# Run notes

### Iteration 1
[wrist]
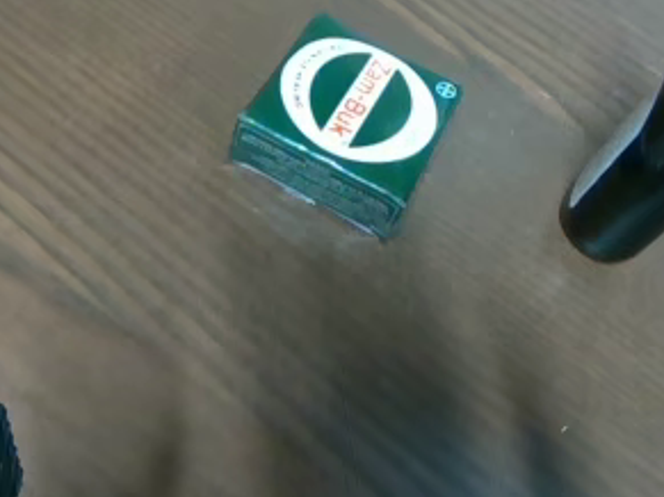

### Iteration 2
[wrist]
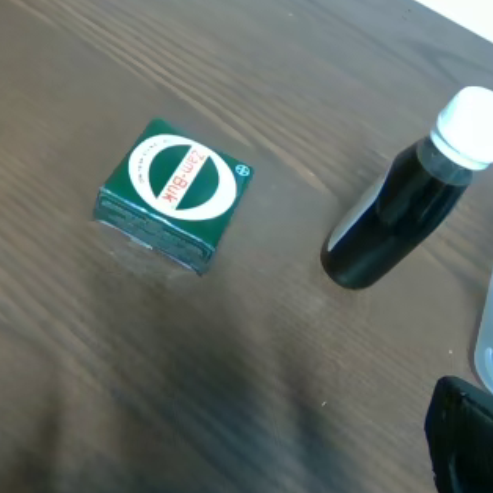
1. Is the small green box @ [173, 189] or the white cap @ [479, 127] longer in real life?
The small green box.
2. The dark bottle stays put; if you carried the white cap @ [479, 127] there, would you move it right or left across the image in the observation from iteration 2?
Left.
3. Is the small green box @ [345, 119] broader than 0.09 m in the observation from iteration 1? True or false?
False.
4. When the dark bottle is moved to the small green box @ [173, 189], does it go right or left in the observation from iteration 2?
Left.
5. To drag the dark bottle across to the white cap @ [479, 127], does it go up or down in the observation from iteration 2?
Up.
